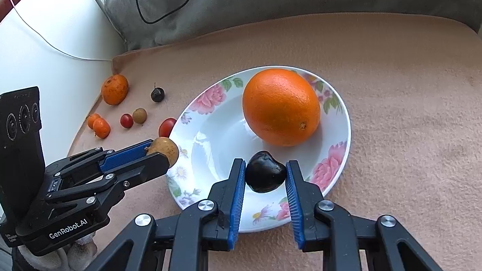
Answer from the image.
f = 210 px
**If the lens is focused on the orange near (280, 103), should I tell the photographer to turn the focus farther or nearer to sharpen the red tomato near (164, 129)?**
farther

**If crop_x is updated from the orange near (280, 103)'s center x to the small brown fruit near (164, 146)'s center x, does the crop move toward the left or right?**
left

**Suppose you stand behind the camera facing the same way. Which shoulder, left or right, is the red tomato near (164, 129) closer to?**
left

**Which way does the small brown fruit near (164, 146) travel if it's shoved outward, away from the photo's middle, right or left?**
left

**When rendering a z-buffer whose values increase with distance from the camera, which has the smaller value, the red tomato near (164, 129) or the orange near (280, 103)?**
the orange

